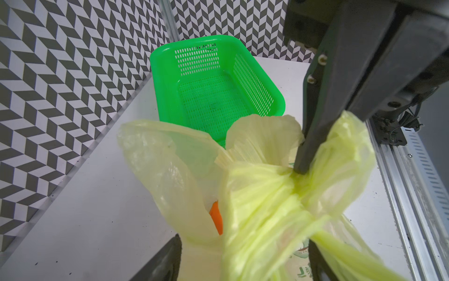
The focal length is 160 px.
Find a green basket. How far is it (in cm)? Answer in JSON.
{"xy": [214, 86], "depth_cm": 50.1}
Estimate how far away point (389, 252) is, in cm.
28.4
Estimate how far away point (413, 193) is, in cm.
33.6
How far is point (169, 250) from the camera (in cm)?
7.6
